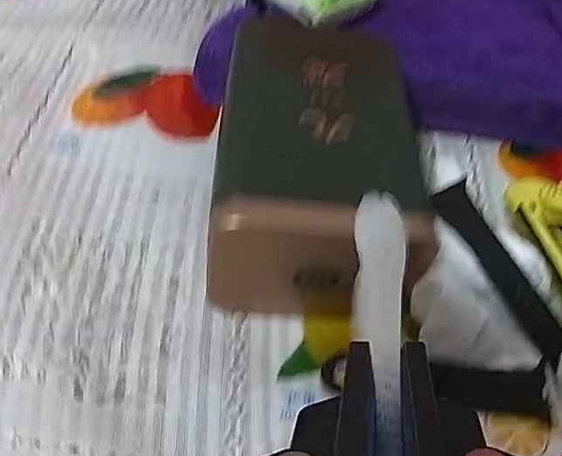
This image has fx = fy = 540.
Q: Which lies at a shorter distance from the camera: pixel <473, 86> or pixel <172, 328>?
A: Pixel <172, 328> is closer to the camera.
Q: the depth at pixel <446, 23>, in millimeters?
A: The depth is 375 millimeters.
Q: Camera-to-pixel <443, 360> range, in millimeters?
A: Around 204 millimeters.
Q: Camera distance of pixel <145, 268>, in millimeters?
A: Approximately 225 millimeters.
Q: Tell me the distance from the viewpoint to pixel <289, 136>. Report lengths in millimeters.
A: I'd estimate 195 millimeters.
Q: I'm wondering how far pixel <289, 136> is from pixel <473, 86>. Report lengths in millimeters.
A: About 138 millimeters, straight-line.
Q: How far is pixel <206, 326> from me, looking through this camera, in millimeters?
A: The camera is 213 millimeters from pixel <206, 326>.
